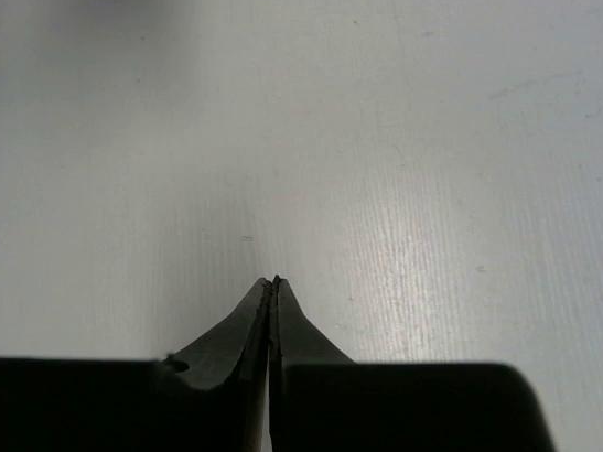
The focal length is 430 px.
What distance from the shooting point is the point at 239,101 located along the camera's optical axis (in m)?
0.307

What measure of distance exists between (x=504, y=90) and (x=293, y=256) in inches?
7.17

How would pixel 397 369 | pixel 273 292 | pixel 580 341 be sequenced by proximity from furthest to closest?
1. pixel 580 341
2. pixel 273 292
3. pixel 397 369

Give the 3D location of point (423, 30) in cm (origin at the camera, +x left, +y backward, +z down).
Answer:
(-8.6, -31.0, -13.8)

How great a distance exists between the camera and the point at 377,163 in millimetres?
293

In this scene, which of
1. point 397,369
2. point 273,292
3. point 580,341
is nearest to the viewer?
point 397,369

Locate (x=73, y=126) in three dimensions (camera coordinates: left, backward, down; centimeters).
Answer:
(16.7, -31.1, -7.3)

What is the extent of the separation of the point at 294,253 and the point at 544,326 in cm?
16.2

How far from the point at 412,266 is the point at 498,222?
0.206ft

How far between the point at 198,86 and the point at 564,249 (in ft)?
0.885

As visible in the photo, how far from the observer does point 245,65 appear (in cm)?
31.3

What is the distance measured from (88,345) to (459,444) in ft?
0.987

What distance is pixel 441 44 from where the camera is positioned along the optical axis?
1.009 feet

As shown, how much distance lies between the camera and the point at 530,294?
0.272m

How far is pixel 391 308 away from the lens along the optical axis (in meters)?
0.275

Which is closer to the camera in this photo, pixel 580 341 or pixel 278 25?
pixel 580 341

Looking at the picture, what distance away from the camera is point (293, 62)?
31.1 centimetres

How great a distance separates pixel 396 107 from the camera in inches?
11.83

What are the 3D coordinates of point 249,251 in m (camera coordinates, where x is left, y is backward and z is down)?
(0.035, -0.287, 0.017)

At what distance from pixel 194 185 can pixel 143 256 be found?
0.059 metres

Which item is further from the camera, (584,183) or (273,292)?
(584,183)

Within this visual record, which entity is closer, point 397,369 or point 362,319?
point 397,369

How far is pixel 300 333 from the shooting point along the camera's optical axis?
3.70 inches
